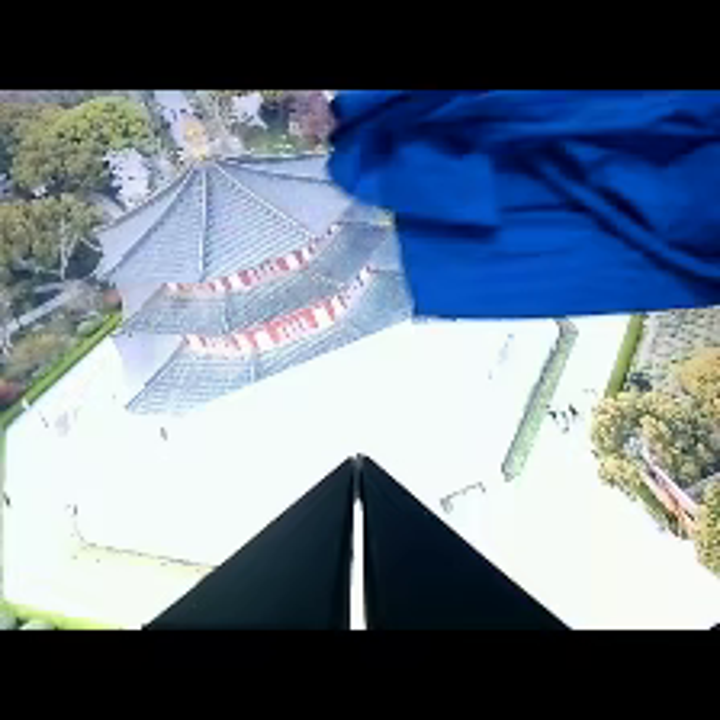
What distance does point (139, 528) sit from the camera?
594 mm

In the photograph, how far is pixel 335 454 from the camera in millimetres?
622

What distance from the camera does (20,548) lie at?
58.3 centimetres

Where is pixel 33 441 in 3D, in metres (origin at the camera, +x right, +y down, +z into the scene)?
(-0.243, 0.057, 0.619)

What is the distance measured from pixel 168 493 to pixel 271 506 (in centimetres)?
8.2

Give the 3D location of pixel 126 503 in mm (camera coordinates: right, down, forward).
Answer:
(-164, 103, 605)

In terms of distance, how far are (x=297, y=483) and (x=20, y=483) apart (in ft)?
0.709

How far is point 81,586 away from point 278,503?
0.516 feet

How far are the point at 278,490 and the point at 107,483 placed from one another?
0.134 m

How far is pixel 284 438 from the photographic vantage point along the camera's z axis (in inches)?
24.73

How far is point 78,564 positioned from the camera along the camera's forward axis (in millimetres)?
581

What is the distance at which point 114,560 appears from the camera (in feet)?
1.911

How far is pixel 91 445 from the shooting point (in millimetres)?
622

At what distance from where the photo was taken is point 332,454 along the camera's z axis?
62.2cm

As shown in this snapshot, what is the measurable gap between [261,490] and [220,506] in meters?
0.035

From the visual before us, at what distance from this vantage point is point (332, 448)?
624mm

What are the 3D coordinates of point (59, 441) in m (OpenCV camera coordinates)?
(-0.222, 0.057, 0.621)
